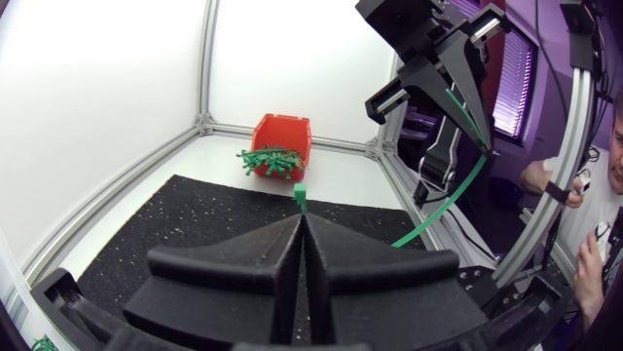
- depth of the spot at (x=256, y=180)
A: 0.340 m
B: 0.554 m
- B
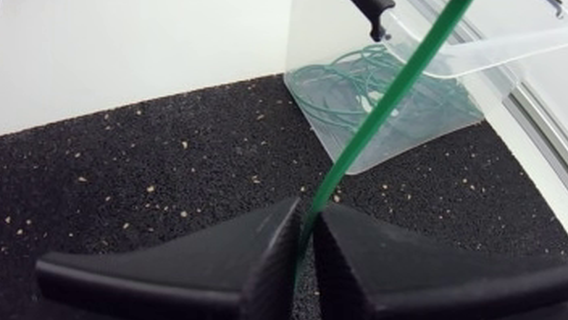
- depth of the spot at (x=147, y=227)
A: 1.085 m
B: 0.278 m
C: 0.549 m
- B
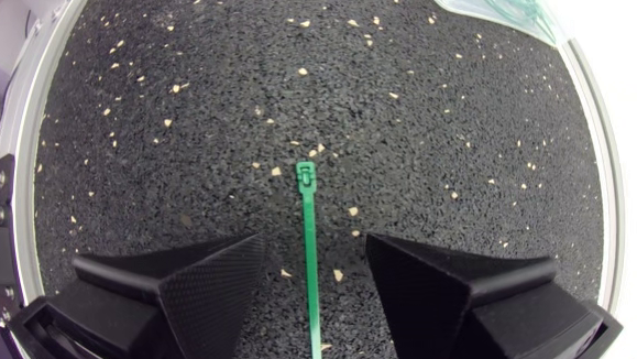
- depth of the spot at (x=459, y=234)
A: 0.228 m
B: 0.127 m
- B
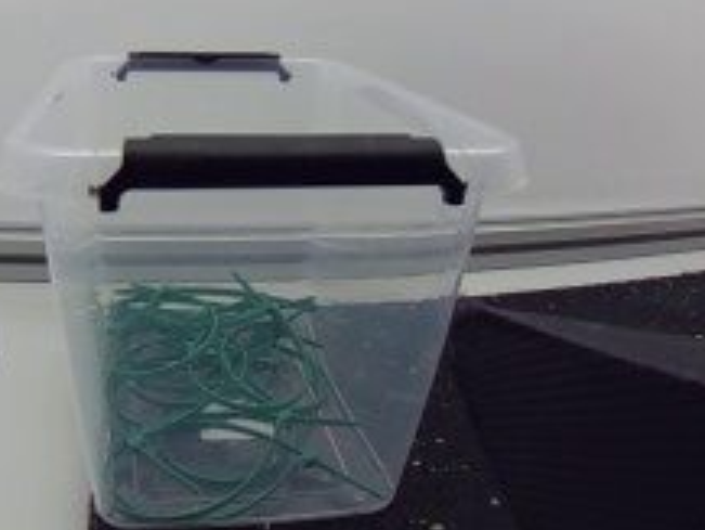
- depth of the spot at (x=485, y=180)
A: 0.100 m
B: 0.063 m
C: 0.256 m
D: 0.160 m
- C
